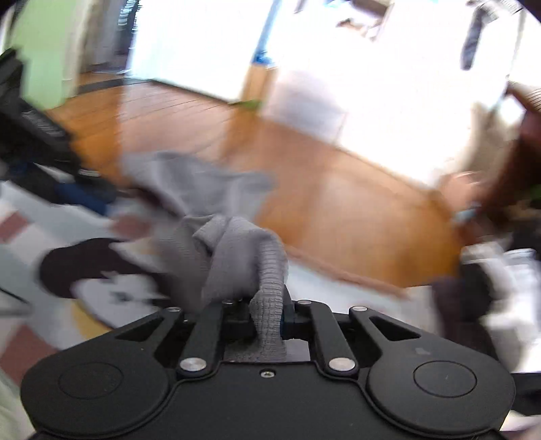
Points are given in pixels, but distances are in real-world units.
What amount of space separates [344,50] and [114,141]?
4.170 feet

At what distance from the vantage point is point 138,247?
0.32 m

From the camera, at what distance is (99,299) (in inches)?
9.63

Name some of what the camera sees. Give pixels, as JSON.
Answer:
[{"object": "grey garment", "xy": [236, 250]}]

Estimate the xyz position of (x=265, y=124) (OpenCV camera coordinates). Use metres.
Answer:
(0.007, -0.502, 1.079)

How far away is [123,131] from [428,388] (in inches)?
32.05

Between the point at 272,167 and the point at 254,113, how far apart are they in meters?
0.67

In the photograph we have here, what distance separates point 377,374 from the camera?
0.05 meters

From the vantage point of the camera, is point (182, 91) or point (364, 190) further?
point (182, 91)

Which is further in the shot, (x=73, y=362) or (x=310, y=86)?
(x=310, y=86)

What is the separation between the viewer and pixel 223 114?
3.309ft

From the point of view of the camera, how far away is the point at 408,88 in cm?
110.4

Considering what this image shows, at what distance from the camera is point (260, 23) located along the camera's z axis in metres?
1.07

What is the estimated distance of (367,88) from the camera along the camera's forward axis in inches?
46.30

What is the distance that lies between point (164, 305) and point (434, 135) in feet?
5.32

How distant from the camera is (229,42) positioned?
1167mm

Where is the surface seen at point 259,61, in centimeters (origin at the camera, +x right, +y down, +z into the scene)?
(-2.9, -97.5, 118.3)

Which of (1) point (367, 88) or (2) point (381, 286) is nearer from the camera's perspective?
(2) point (381, 286)
